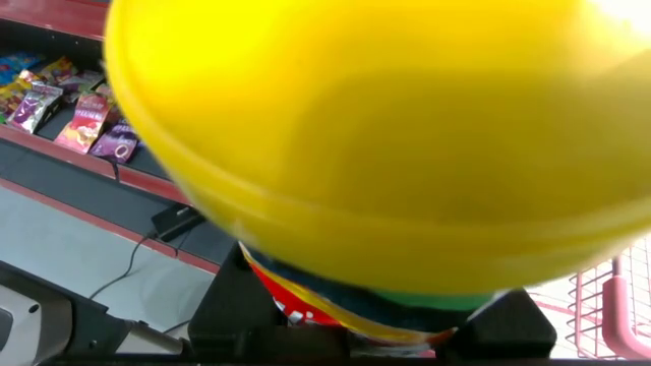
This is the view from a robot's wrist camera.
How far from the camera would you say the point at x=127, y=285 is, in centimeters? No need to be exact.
117 centimeters
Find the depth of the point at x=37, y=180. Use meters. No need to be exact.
1.34 meters
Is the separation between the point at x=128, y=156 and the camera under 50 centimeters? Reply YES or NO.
NO
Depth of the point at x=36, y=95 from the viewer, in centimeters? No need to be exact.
90 centimeters
